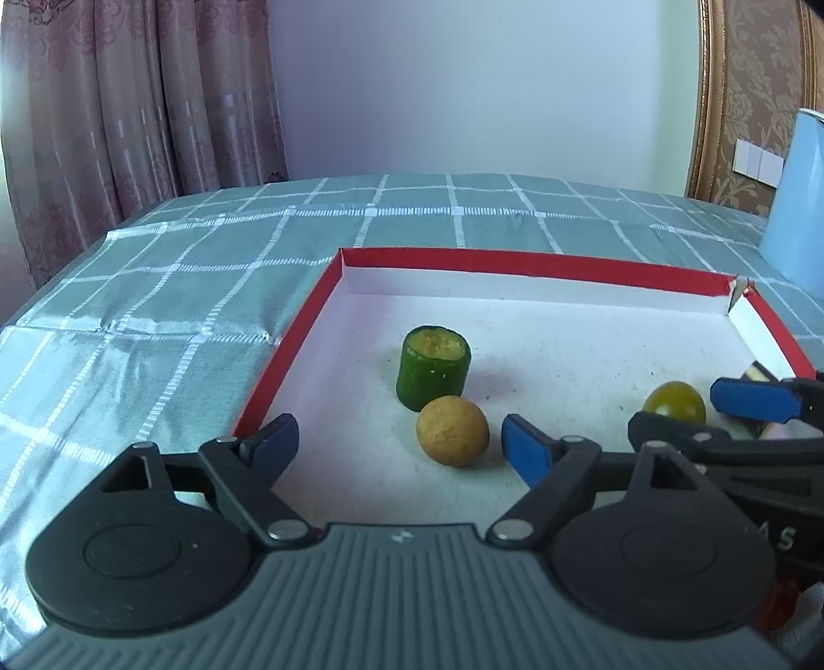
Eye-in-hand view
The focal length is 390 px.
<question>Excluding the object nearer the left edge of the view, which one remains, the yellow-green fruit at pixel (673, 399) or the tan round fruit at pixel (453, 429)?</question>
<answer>The yellow-green fruit.</answer>
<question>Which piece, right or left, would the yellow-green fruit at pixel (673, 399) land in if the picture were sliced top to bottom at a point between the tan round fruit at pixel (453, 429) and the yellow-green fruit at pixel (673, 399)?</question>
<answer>Right.</answer>
